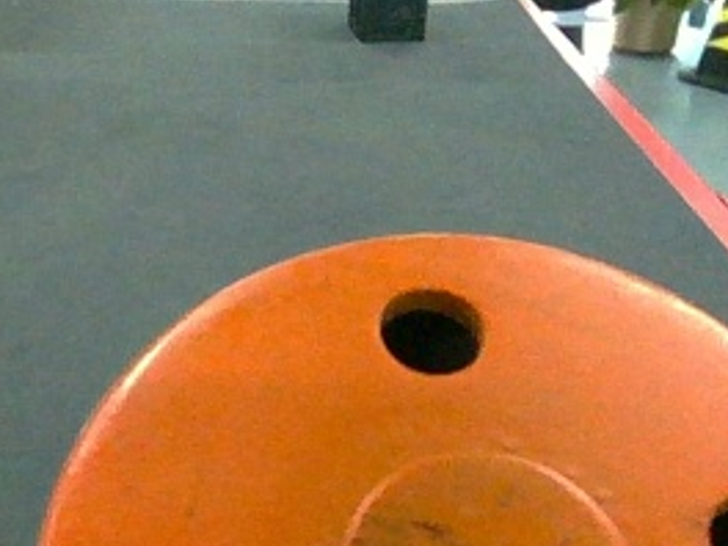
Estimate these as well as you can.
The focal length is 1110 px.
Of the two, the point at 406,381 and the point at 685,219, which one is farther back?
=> the point at 685,219
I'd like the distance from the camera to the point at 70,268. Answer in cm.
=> 70.3 cm
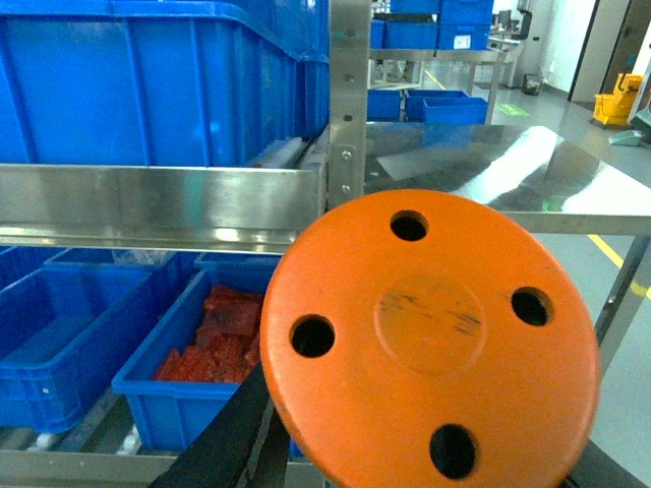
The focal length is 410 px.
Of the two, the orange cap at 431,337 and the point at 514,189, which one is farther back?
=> the point at 514,189
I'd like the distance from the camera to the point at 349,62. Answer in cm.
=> 49.7 cm
